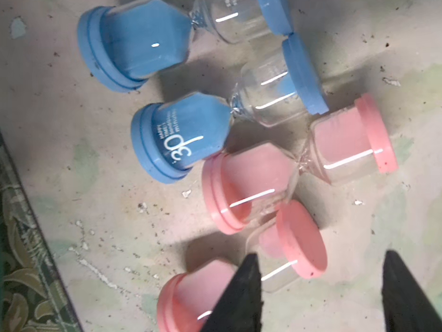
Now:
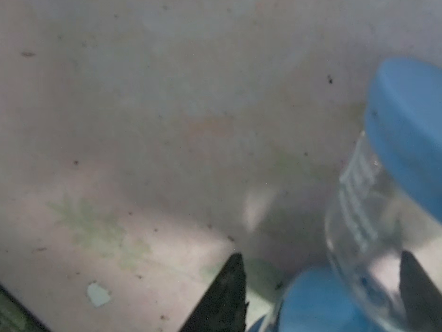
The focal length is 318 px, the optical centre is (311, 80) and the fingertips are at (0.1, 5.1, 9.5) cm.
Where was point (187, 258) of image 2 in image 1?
[84, 6]
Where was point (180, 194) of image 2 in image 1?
out of view
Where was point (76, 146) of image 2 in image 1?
out of view
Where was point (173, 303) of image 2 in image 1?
[66, 43]
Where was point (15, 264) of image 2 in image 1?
out of view
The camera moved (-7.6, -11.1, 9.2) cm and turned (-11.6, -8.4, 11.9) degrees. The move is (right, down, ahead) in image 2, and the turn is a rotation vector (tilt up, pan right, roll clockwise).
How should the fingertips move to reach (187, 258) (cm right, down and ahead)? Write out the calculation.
Match in image 1: (84, 6)
Lens distortion: small, but non-square pixels can throw off triangulation
Depth by eye ~ 10.8 cm
Right of the camera ~ -4.3 cm
Down from the camera ~ 5.6 cm
From the fingertips = (right, down, depth) - fingertips = (-4.3, 5.6, 10.8) - (0.1, 5.1, 9.5) = (-4.4, 0.5, 1.3) cm
Between the fingers? maybe
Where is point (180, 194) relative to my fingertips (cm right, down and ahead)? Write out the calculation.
Match in image 1: out of view, so can't triangulate
Depth by eye ~ 9.8 cm
Right of the camera ~ -4.1 cm
Down from the camera ~ 3.3 cm
From the fingertips = (right, down, depth) - fingertips = (-4.1, 3.3, 9.8) - (0.1, 5.1, 9.5) = (-4.2, -1.8, 0.3) cm
Between the fingers? maybe
